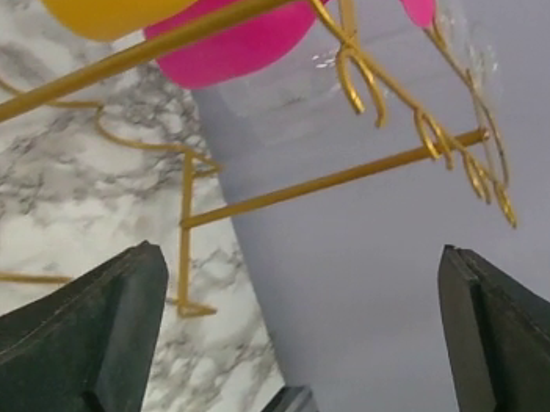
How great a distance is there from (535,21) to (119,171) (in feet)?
1.35

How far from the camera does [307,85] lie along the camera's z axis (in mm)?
449

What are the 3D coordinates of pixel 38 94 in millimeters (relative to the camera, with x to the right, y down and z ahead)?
(-131, -62, 351)

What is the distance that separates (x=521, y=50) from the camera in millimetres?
552

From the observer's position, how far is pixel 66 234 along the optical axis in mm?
531

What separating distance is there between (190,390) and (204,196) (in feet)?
0.68

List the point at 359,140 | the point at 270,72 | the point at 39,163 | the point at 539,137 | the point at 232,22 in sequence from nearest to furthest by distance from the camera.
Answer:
the point at 232,22 < the point at 270,72 < the point at 39,163 < the point at 539,137 < the point at 359,140

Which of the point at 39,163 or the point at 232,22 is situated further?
the point at 39,163

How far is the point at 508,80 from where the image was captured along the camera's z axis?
0.57 meters

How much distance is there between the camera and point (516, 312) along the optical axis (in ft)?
0.32

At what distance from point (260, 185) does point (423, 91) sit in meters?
0.23

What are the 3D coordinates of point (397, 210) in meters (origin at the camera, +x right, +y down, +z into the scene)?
(0.134, 0.005, 0.663)

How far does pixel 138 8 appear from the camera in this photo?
324 millimetres

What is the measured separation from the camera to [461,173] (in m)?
0.62

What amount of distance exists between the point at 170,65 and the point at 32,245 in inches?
7.95

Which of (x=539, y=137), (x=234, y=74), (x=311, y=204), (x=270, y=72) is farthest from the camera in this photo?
(x=311, y=204)

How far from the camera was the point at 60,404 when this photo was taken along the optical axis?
0.311 feet

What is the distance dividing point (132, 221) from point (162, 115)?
0.13 meters

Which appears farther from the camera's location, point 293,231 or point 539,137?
point 293,231

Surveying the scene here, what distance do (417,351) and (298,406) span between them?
0.17 meters

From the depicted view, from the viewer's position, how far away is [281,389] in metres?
0.76

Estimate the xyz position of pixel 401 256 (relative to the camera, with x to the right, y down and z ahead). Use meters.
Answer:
(0.141, 0.055, 0.675)
